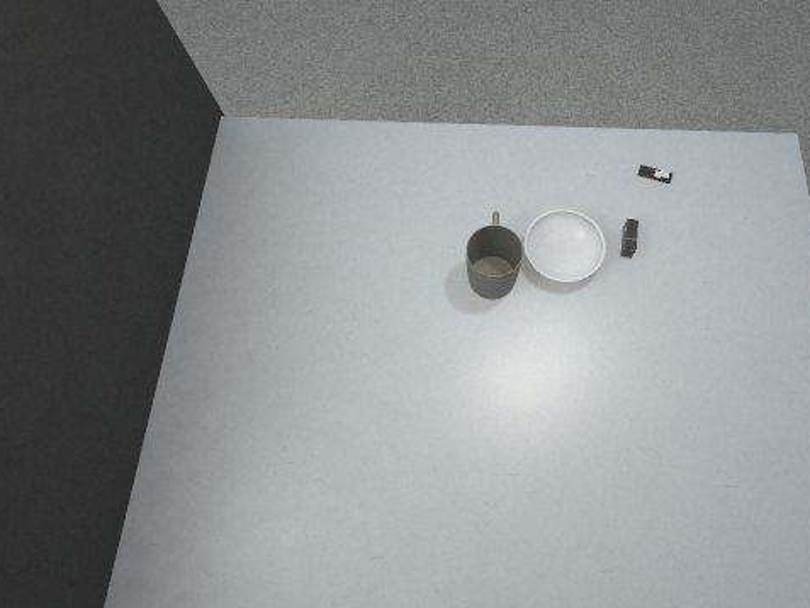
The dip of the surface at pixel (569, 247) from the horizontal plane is 0 deg.
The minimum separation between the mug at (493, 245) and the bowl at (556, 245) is 1.7 cm.
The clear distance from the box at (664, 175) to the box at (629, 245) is 10.1 cm.
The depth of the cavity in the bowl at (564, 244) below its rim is 2.7 cm.
